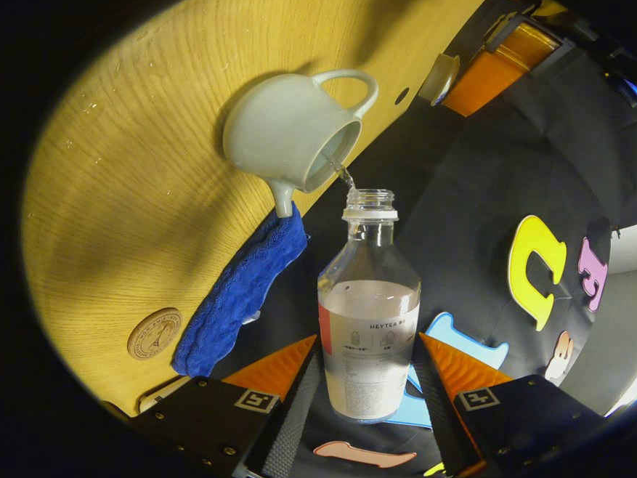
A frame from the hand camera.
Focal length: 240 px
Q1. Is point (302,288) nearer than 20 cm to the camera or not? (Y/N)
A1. N

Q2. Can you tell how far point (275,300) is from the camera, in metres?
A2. 0.407 m from the camera.

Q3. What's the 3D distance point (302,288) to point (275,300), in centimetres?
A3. 5.7 cm

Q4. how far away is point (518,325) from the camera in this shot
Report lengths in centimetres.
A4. Looks like 37.6 cm.

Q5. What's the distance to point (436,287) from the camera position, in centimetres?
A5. That's 40.0 cm.

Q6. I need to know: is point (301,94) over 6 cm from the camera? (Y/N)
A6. Y

